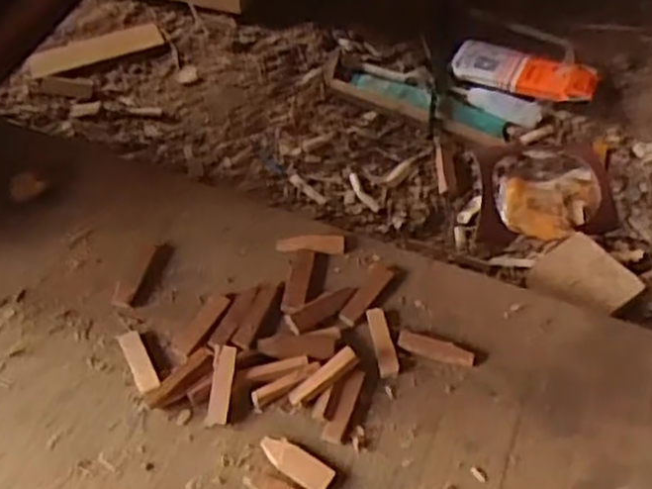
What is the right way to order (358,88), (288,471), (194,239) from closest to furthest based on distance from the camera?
(288,471) → (194,239) → (358,88)

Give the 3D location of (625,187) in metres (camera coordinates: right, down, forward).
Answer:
(0.245, -0.047, 0.645)

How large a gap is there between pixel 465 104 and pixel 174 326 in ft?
1.094

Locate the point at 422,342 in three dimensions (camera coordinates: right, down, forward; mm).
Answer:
(62, 62, 502)

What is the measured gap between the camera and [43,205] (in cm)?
56.3

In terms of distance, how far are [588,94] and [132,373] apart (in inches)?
17.62

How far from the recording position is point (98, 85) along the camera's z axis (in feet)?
2.230

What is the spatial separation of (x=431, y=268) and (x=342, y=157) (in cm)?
15.1

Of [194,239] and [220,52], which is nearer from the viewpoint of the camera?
[194,239]

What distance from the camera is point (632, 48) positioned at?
0.733 metres

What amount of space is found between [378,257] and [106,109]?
282 mm

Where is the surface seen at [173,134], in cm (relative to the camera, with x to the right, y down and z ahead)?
(-12.6, -9.2, 64.9)

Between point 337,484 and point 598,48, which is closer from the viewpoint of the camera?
point 337,484

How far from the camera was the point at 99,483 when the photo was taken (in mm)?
449

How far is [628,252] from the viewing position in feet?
1.945

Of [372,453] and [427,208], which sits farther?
[427,208]

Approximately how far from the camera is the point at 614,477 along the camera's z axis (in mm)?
461

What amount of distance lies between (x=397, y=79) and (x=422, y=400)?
321 millimetres

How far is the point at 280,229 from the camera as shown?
55.8 cm

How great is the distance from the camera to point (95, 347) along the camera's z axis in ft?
1.650

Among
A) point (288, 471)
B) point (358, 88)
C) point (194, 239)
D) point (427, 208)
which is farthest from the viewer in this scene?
point (358, 88)

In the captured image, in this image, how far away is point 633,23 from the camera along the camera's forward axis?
0.752 m

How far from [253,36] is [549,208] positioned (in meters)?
0.302
